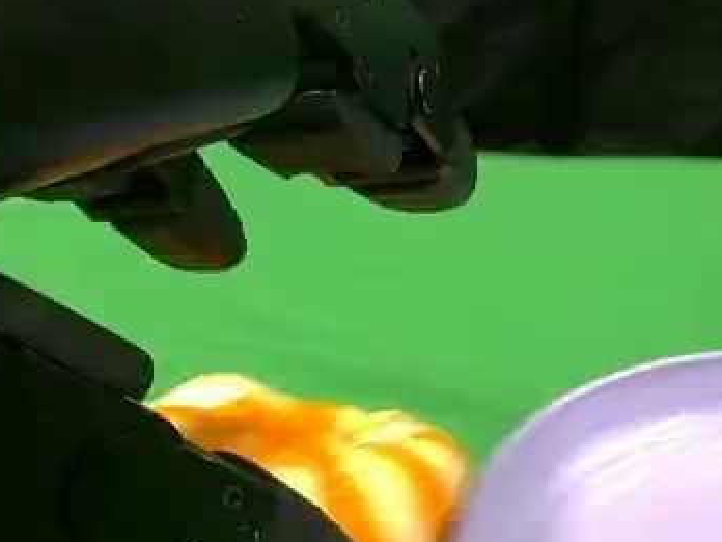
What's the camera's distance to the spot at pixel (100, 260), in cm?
40.1 centimetres.
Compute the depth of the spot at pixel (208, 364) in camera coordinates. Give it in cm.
31.2 centimetres.
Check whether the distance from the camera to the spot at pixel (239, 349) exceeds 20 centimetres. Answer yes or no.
Yes.
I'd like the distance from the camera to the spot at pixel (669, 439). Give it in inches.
9.7 inches.
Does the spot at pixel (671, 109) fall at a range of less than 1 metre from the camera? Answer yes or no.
Yes.
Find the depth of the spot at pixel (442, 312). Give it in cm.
33.5 centimetres.
